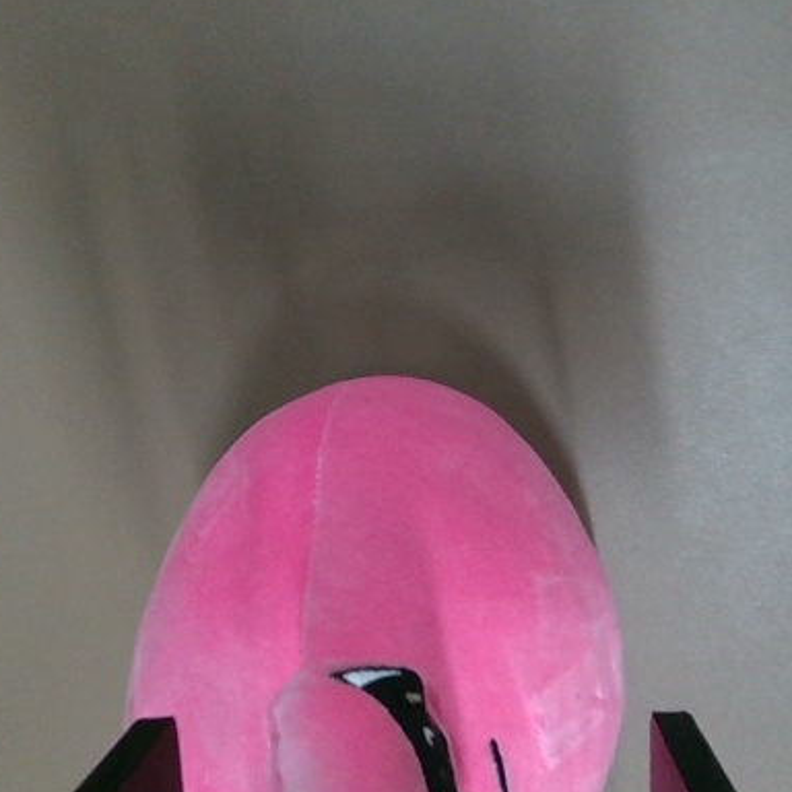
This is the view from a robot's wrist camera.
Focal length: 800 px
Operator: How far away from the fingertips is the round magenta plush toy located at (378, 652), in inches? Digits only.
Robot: 0.7
